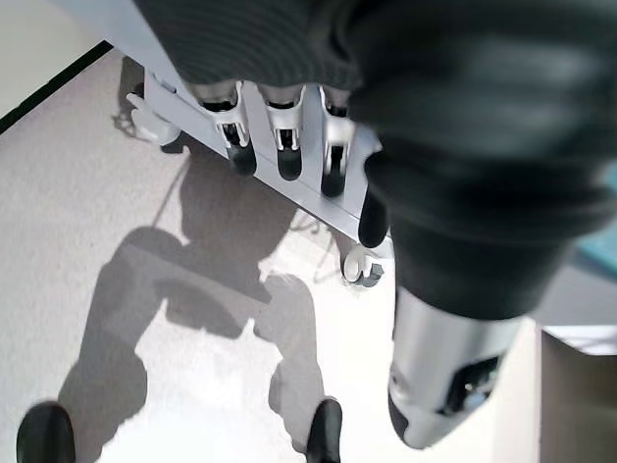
Question: 1 metre — is pixel (17, 199) closer than that to the camera? Return JSON.
Answer: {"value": true}

Question: Say the depth of pixel (247, 343). Use metres. Return JSON.
Answer: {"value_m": 0.66}

Question: For the log: distance between pixel (155, 196) and pixel (17, 199) (metres)? Return JSON.
Answer: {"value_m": 0.23}

